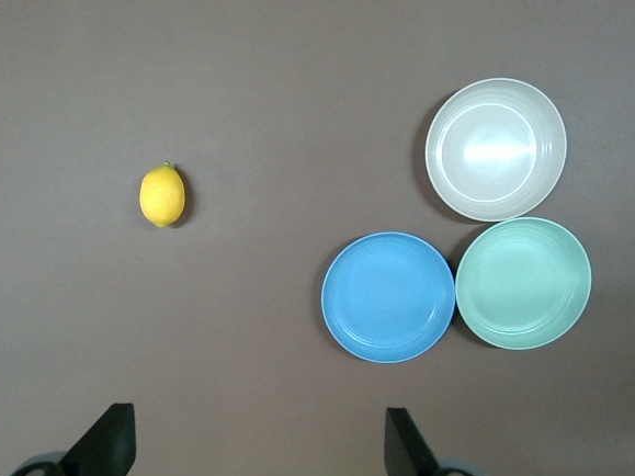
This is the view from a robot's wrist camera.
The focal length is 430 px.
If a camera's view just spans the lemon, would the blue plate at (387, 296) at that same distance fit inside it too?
no
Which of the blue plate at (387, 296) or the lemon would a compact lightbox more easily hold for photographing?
the lemon
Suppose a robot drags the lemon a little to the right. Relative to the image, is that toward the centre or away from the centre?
toward the centre
